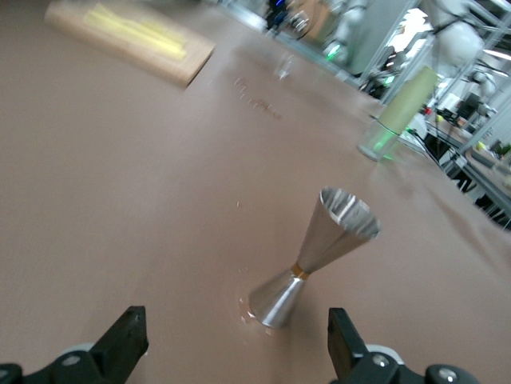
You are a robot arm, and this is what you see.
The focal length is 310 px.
Q: Is the gripper pointing at the jigger at (311, 256) tightly enough, meaning within 2 centimeters?
A: No.
Q: How far ahead of the fingertips, along the gripper's axis, is the jigger at (311, 256)? Tell me briefly.
A: About 6.1 centimeters.
